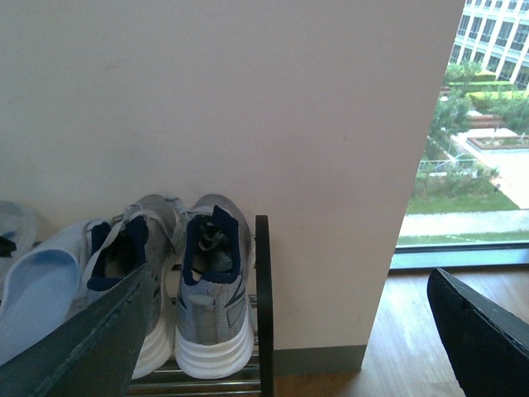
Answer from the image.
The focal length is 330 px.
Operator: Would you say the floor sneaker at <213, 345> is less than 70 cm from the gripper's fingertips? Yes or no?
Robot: yes
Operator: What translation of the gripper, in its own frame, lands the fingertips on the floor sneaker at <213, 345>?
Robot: left 6.1 cm, down 23.1 cm and forward 14.6 cm
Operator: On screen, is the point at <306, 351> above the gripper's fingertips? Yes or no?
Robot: no
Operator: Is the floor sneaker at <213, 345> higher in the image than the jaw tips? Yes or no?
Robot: no
